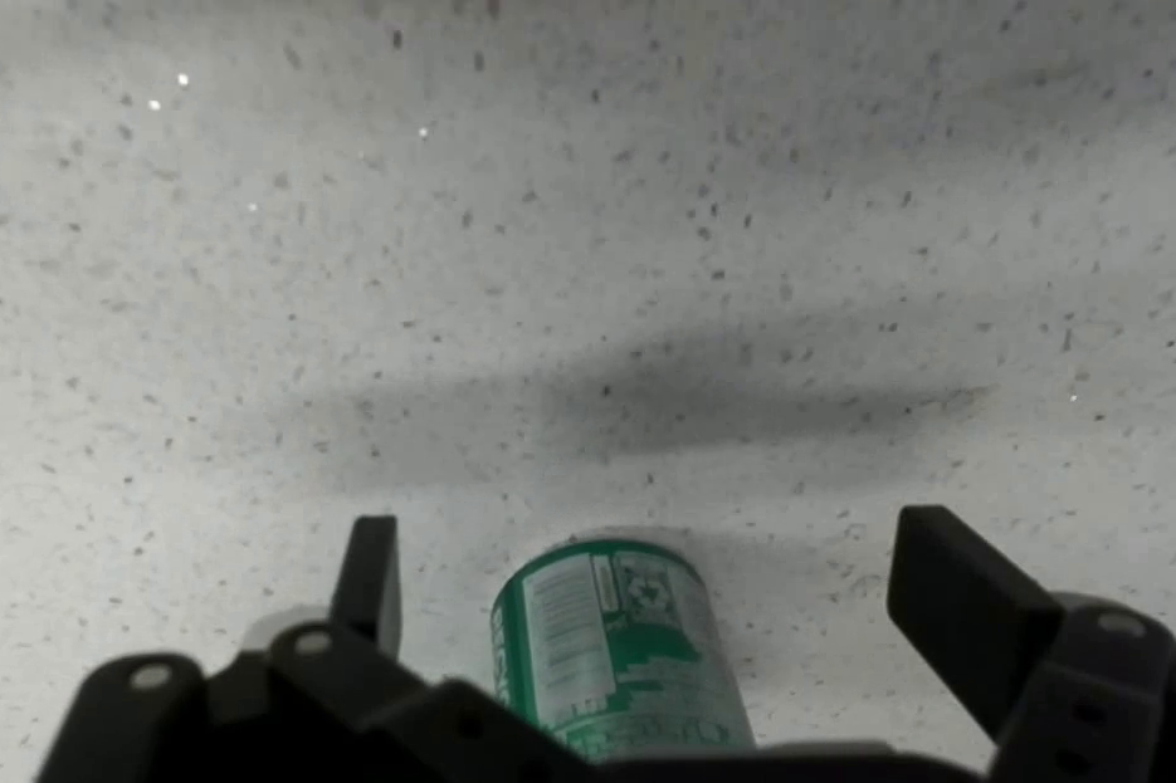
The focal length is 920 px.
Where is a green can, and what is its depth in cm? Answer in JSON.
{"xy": [616, 640], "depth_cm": 19.9}
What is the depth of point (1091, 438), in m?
0.216
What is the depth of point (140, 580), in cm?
23.3
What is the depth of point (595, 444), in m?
0.211
